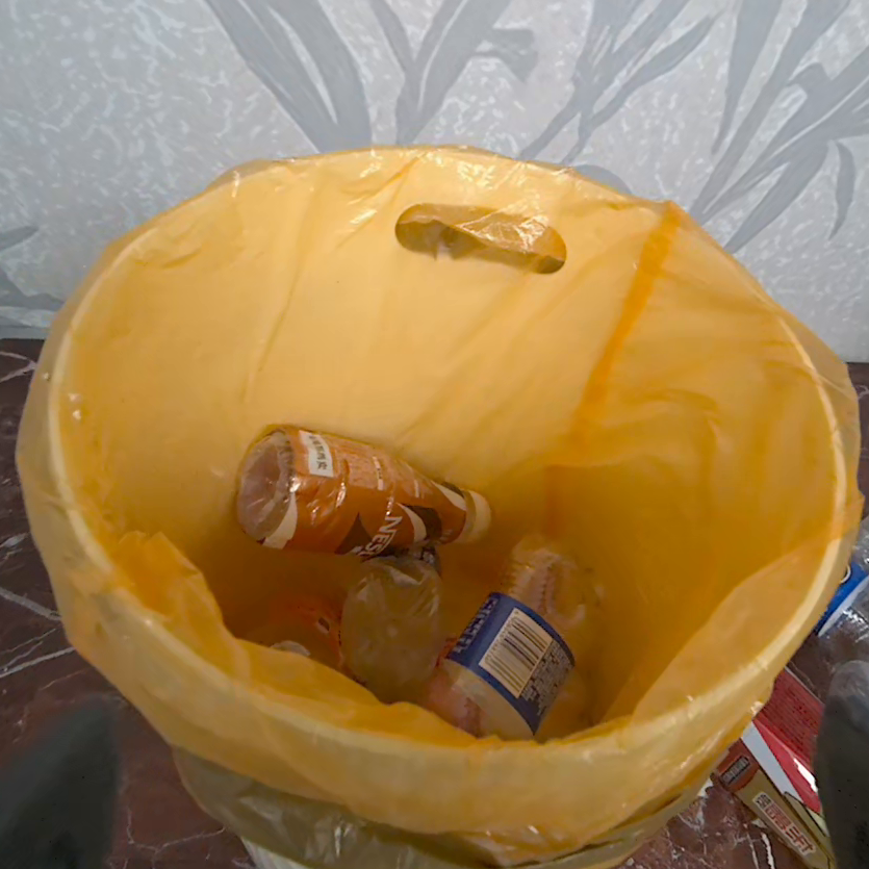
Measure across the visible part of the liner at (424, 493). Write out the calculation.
Actual size ≈ 26.0 cm
Opposite edges: (181, 751), (687, 217)
Apparent size = √((687 - 181)² + (751 - 217)²) = 736 px
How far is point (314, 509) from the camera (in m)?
0.350
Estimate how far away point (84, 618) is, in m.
0.168
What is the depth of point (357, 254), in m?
0.360
